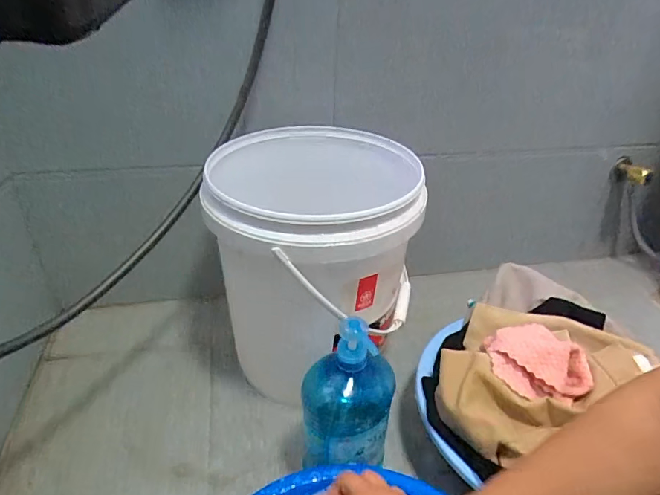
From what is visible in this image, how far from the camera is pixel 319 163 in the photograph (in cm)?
71.3

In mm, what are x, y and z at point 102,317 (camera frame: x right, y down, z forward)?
(-395, 122, 771)

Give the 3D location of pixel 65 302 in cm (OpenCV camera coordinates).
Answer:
(-45.6, 9.4, 75.9)

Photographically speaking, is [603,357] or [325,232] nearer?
[325,232]

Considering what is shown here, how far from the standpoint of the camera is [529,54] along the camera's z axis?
0.855m

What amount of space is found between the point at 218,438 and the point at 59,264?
0.393 metres

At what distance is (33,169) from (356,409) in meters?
0.575

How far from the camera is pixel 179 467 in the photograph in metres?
0.606

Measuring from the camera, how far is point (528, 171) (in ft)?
2.982

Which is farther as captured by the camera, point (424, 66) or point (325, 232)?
point (424, 66)

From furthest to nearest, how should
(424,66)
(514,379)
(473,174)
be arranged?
(473,174), (424,66), (514,379)

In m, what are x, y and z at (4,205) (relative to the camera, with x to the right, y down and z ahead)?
(-0.495, -0.064, 0.667)

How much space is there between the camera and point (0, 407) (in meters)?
0.619

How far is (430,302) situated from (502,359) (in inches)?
13.38

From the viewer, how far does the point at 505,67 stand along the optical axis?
86.3cm

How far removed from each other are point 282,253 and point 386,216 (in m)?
0.129

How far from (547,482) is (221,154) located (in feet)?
1.704

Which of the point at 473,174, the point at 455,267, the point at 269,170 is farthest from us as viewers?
the point at 455,267

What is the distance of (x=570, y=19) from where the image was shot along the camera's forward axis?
81.1 cm

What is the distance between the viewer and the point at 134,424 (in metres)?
0.645

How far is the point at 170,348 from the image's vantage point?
0.753 metres

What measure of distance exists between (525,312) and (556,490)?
0.397 m
